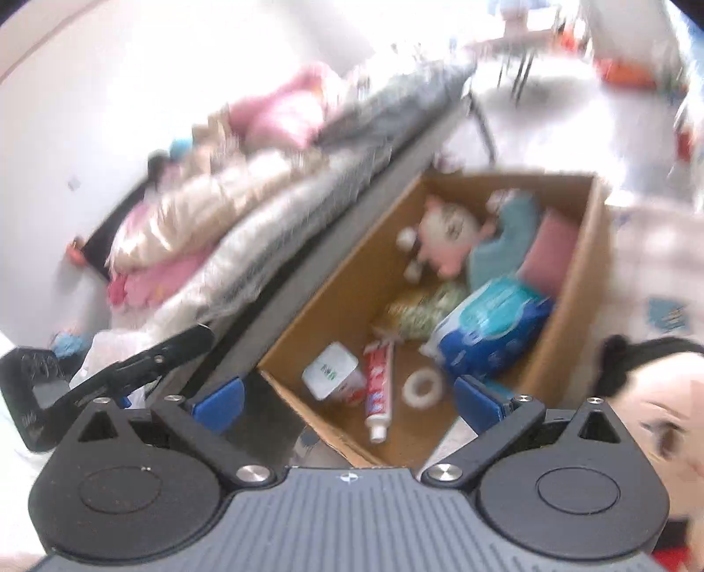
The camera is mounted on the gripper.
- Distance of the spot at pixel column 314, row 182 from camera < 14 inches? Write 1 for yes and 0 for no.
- 0
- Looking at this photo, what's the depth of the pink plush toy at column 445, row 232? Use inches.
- Somewhere near 16.3 inches.
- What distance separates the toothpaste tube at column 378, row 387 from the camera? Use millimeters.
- Roughly 376 millimeters from the viewpoint.
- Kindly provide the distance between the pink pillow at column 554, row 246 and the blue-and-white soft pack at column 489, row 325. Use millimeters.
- About 122 millimeters, straight-line.
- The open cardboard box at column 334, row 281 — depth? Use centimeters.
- About 41.5 centimeters from the camera.
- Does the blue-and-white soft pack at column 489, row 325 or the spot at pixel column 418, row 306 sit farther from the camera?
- The spot at pixel column 418, row 306 is more distant.
